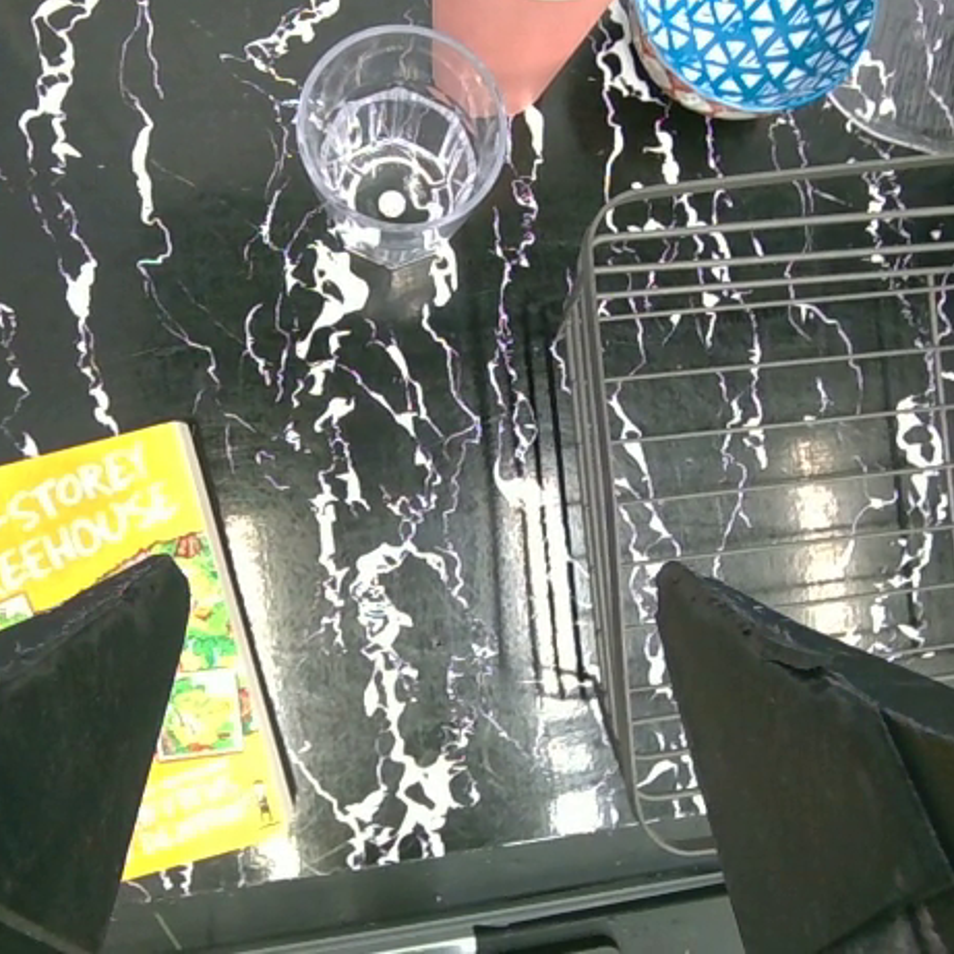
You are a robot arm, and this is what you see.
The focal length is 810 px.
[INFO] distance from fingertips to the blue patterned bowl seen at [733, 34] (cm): 36.5
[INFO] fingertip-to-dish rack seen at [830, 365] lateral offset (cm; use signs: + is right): 21.0
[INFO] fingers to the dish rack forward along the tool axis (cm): 23.6
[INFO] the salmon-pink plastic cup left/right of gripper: right
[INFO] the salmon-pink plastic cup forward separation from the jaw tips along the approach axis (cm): 23.8
